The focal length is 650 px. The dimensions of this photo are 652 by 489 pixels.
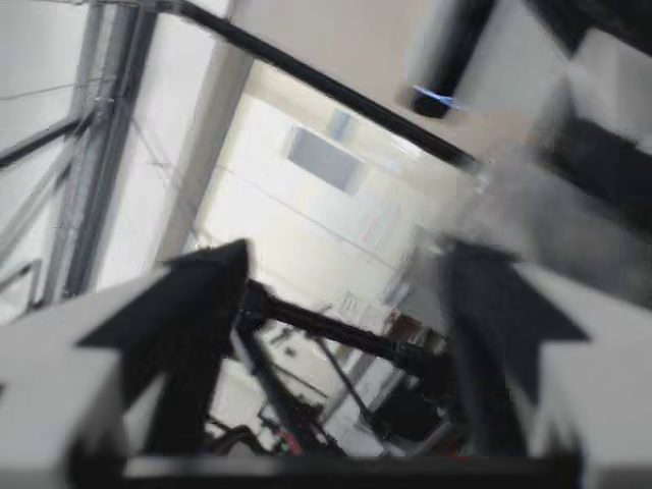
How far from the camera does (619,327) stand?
74 millimetres
